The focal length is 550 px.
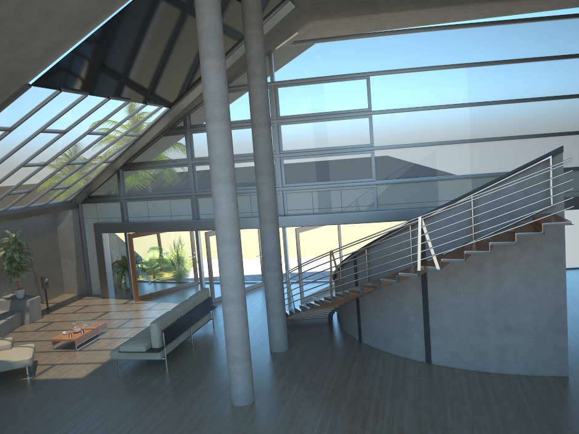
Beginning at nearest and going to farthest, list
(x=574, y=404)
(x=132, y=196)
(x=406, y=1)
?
(x=574, y=404)
(x=406, y=1)
(x=132, y=196)

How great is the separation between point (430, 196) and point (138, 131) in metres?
7.58

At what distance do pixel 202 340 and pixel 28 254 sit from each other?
620 centimetres

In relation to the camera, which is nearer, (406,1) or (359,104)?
(406,1)

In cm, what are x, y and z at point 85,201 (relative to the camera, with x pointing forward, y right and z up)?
(1673, -619, 48)

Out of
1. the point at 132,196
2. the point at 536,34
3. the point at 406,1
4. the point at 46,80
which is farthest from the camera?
the point at 132,196

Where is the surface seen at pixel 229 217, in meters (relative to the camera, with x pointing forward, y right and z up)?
(8.26, -0.91, -0.01)

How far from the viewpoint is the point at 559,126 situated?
13515mm

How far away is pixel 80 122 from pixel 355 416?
7.75 meters

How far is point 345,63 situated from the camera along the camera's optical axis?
45.4 feet

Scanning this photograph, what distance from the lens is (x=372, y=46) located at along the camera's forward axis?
1368 centimetres

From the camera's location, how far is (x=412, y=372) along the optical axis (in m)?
9.31

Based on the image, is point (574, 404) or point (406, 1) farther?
point (406, 1)

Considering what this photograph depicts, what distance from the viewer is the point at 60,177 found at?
13.7 metres

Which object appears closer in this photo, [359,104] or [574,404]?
[574,404]

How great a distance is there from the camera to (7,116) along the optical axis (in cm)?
925

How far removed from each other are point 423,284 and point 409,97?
596 centimetres

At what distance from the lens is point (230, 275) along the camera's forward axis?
27.4 ft

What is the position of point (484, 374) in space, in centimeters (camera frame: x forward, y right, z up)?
(898, 320, -259)

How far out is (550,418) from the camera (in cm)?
741

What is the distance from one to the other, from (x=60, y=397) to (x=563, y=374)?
8.32 metres

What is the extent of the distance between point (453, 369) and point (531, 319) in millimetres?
1553

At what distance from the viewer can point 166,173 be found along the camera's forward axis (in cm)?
1548
